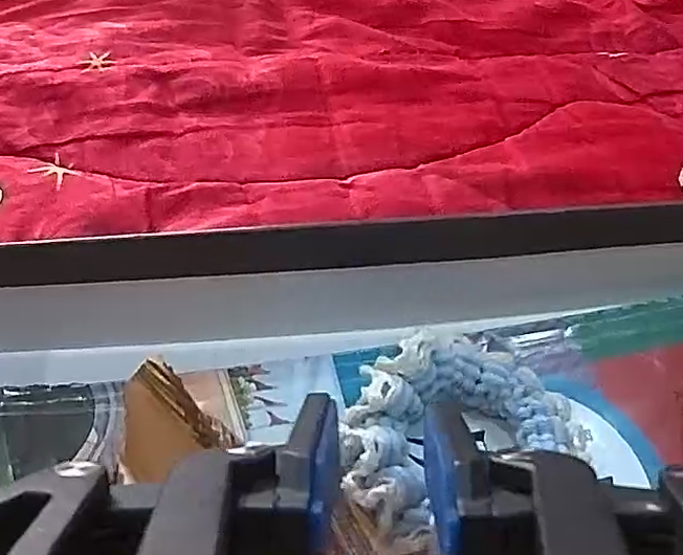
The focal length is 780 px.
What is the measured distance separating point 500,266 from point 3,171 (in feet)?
0.677

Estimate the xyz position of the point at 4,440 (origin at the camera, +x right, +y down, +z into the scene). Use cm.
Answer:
(-9.0, 4.4, 19.2)

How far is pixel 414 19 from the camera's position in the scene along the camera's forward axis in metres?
0.424

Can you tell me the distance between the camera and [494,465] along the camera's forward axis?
10.4 cm

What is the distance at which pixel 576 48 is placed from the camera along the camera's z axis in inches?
16.51

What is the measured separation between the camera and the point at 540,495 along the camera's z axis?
0.091 metres

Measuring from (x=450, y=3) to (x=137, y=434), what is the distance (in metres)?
0.364

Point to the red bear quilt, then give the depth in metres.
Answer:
(292, 86), 0.353 metres

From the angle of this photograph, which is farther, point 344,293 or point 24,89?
point 24,89

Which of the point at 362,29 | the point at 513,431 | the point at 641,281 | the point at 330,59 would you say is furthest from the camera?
the point at 362,29

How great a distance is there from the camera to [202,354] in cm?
21.8

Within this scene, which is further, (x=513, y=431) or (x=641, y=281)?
(x=641, y=281)

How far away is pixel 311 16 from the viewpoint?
424 mm

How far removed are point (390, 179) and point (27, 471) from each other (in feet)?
0.578

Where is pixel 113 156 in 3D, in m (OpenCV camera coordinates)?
(-0.096, -0.050, 0.314)

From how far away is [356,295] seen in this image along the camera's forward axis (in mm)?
225

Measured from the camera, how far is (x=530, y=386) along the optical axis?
201 millimetres

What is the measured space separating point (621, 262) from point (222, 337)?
0.125m

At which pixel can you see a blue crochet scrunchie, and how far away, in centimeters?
[397, 411], 19.0 centimeters
